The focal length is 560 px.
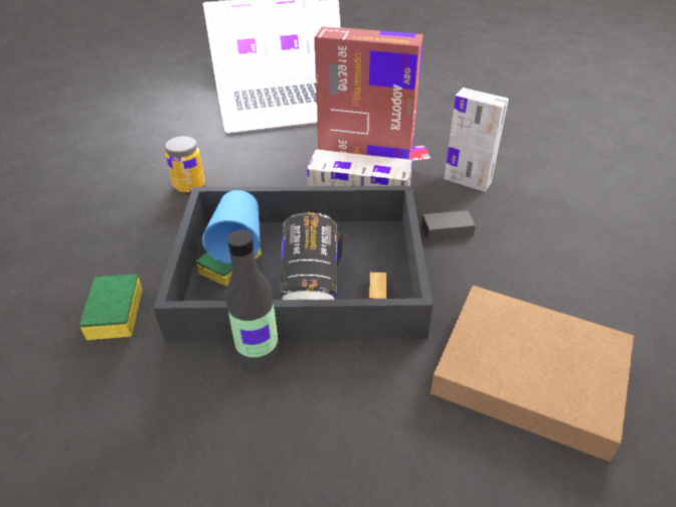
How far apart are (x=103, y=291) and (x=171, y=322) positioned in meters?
0.145

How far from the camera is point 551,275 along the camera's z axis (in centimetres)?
96.1

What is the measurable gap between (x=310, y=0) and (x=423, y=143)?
19.65 inches

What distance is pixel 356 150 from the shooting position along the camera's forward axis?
114.3 centimetres

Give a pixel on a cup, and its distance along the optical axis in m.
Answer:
[231,211], 0.906 m

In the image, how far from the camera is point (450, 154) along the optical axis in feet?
3.731

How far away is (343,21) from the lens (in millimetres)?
1881

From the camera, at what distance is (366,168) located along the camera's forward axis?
1084 mm

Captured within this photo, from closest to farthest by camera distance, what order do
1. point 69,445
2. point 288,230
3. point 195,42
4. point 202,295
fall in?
point 69,445 < point 288,230 < point 202,295 < point 195,42

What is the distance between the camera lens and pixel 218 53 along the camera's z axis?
4.736 ft

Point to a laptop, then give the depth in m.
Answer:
(267, 60), 1.474 m

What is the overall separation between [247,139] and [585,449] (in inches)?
37.26

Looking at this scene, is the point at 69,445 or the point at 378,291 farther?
the point at 378,291

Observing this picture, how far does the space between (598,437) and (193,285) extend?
642mm

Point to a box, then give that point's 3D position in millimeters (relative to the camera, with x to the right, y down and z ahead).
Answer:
(366, 91), at (54, -304, 1054)

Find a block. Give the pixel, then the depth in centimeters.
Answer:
(377, 286), 91.7 centimeters

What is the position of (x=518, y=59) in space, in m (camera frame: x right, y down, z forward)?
(0.531, -0.569, 1.643)

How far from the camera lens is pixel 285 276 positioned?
2.788 ft

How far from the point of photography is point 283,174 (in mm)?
1199

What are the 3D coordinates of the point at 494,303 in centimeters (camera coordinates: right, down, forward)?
(23.8, 7.6, 85.2)
